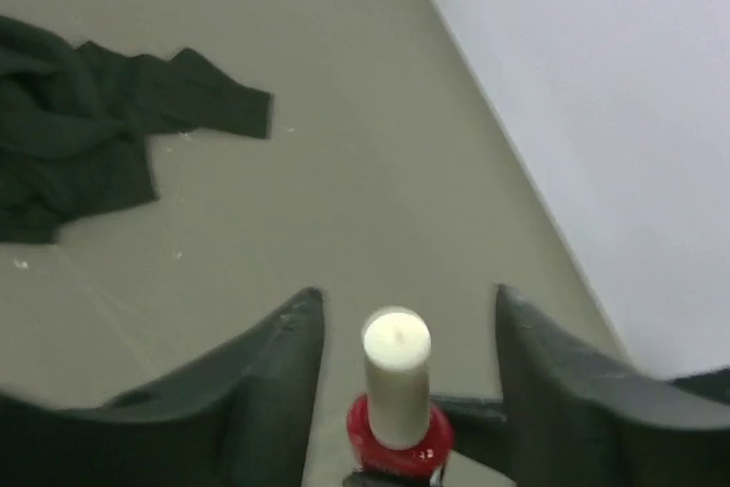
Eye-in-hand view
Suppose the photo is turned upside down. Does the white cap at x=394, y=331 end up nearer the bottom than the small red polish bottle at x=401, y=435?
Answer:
yes
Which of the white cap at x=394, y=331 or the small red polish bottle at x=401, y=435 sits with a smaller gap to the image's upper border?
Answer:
the white cap
